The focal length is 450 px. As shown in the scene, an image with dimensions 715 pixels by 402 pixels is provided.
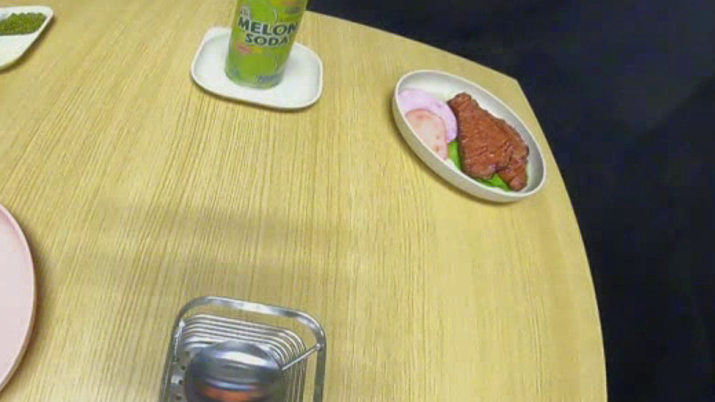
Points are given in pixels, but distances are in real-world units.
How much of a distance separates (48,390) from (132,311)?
0.084 metres

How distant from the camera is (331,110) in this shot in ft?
1.497

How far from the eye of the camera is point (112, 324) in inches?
9.84

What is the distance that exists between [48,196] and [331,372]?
0.861 ft

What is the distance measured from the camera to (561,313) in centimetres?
40.7

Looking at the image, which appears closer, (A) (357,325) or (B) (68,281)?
(B) (68,281)

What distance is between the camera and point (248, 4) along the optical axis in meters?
0.345

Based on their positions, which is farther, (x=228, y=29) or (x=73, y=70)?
(x=228, y=29)

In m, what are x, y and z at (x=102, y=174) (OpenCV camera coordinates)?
(-0.198, -0.032, 0.318)

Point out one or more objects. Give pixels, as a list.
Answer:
- square wire cutlery holder (296, 395)
- dark-handled steel spoon (234, 383)

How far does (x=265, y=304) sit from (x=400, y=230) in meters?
0.154

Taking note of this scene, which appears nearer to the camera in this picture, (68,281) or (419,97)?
(68,281)

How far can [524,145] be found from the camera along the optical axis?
49.9 cm

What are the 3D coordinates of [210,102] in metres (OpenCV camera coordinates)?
(-0.134, -0.112, 0.407)

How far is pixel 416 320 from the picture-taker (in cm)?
33.8

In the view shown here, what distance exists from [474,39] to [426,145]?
1.402 ft

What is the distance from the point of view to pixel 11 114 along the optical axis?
0.322 metres

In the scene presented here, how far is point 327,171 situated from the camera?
1.310ft
